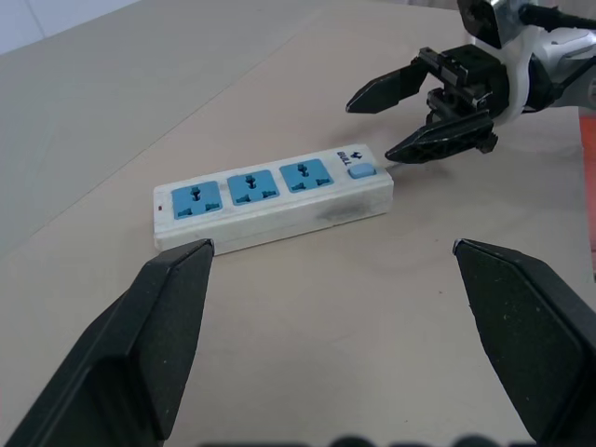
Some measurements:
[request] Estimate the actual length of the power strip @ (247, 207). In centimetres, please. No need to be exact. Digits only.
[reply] 17
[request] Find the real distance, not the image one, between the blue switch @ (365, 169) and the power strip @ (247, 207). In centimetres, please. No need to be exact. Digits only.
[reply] 9
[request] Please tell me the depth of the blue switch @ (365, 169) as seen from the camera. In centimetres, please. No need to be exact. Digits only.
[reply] 28
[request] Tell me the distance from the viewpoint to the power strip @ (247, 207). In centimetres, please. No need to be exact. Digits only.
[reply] 26
